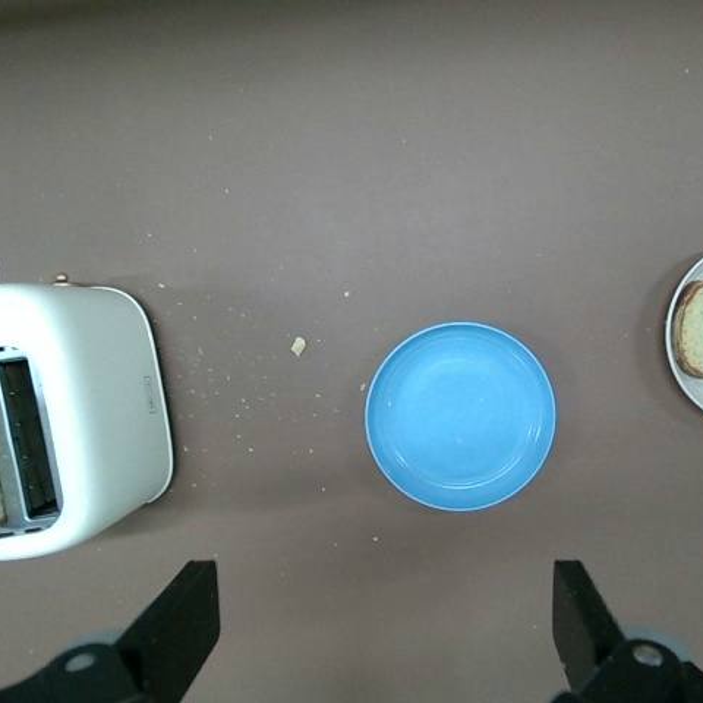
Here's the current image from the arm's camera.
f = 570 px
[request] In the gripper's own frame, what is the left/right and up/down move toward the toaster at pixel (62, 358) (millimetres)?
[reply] left: 277 / up: 37
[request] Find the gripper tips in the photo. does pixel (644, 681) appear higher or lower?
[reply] lower
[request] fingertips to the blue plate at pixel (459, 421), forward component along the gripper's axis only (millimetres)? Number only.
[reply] 444
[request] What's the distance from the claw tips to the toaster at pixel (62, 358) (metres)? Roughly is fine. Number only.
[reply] 0.40
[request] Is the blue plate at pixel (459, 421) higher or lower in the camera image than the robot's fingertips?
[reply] higher
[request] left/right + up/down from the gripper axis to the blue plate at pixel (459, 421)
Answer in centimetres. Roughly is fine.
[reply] right: 5 / down: 4
